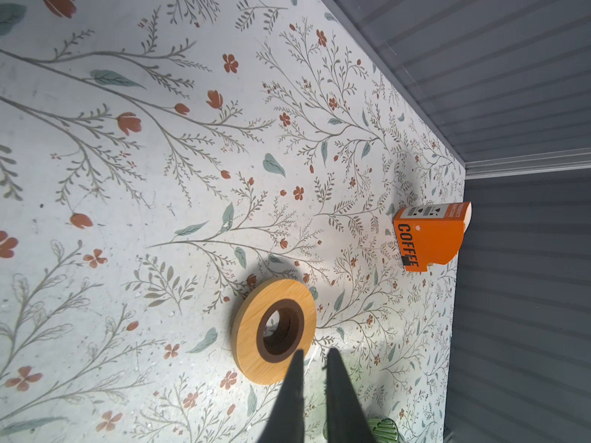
Pixel column 515, row 195 or pixel column 574, row 412: which one is nearer the camera?
=> pixel column 574, row 412
Q: distance between pixel column 343, row 144 and pixel column 99, row 16, in cm?
=> 27.0
Estimate depth: pixel column 343, row 144. Give it in cm.
=> 35.7
How far is it from pixel column 378, row 50 over to pixel column 161, row 418, in cm?
=> 55.0
Estimate depth: pixel column 512, row 148. Give it in cm.
=> 62.1
67 centimeters: is pixel column 378, row 50 farther than that from the camera? True or false?
=> false
